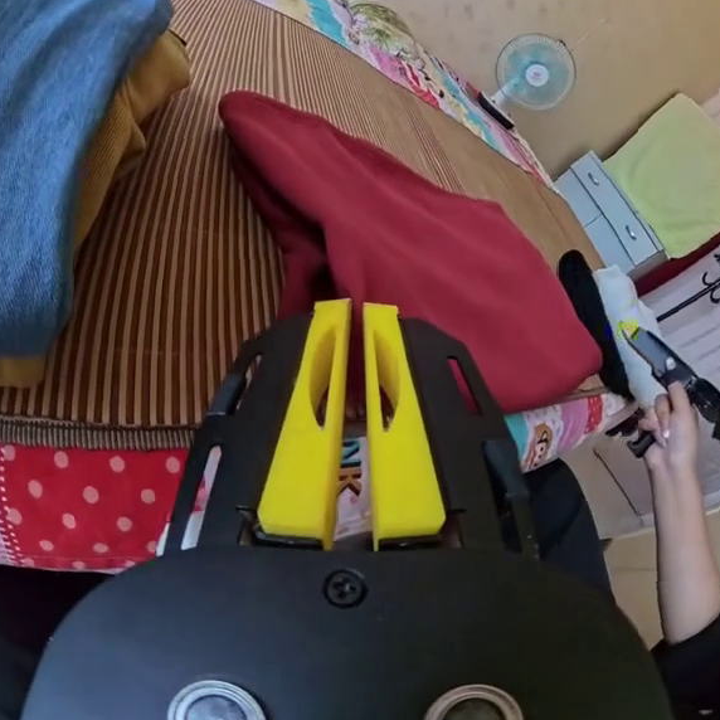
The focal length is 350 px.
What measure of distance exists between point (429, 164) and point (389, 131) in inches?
3.78

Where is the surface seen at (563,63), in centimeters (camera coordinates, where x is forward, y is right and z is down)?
(104.7, 91.2, -126.3)

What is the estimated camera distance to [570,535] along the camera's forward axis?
43.2 cm

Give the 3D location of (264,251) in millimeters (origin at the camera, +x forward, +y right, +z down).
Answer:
(267, -76, -85)

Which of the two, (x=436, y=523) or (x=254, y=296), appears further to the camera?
(x=254, y=296)

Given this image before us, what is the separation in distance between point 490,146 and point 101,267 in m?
1.168

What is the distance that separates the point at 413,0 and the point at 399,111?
42.94 inches

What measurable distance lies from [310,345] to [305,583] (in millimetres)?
64

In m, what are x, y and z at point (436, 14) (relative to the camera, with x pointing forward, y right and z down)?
(1.075, 0.349, -1.517)

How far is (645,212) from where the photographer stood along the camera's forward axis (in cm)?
174.7

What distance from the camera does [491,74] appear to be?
4.524 ft

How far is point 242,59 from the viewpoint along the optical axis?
37.0 centimetres

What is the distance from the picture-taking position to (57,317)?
78 millimetres

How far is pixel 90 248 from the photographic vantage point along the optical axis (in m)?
0.183

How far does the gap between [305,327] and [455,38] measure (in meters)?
1.888

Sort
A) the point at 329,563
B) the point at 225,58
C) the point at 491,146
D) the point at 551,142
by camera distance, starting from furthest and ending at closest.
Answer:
the point at 551,142 → the point at 491,146 → the point at 225,58 → the point at 329,563

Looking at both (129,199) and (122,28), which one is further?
(129,199)

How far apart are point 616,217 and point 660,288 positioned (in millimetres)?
645

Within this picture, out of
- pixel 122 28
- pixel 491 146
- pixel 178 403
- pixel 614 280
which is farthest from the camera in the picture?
pixel 491 146

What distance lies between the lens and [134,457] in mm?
163

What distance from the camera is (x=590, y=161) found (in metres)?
1.883

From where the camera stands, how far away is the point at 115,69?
7.9cm

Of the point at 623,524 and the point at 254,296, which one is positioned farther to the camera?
the point at 623,524
